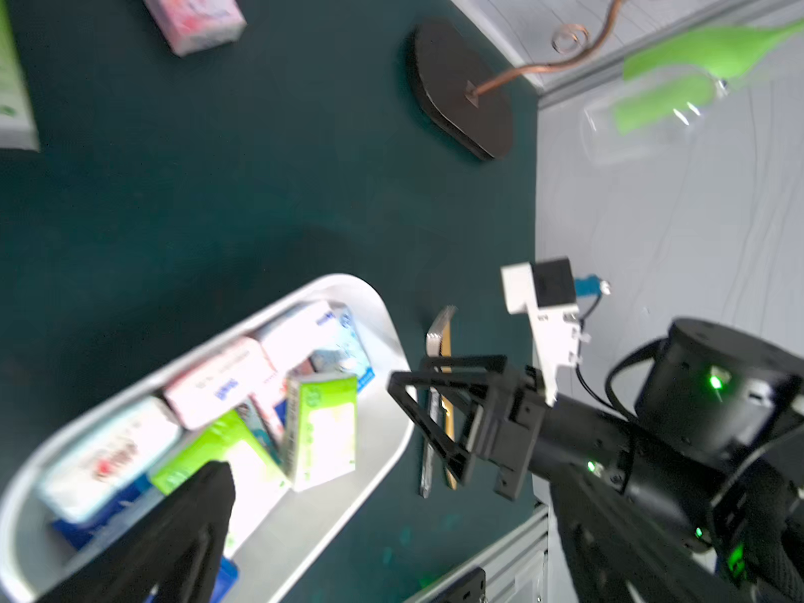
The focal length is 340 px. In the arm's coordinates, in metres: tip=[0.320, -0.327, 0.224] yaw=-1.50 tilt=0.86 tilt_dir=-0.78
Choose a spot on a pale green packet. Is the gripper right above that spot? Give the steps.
Pale green packet: at (226, 442)
Spot straight below the gripper: (239, 395)
Offset right in the image ~ -0.004 m
Offset up in the image ~ -0.028 m
Image right, in the arm's axes = (cos(yaw), sin(yaw)) = (cos(-1.50), sin(-1.50)) = (0.071, -0.997)
Image up, in the arm's axes = (-sin(yaw), cos(yaw)) = (0.997, 0.071)
Move = offset right * image right + offset up * image up = -0.004 * (0.071, -0.997) + (-0.028) * (0.997, 0.071) = (-0.028, 0.002) m
Target = tip + move = (0.320, -0.327) + (-0.028, 0.002) = (0.292, -0.325) m
Distance to move = sqrt((-0.028)**2 + 0.002**2) = 0.028 m
Lined up (within 0.02 m)? 0.028 >= 0.02, so no
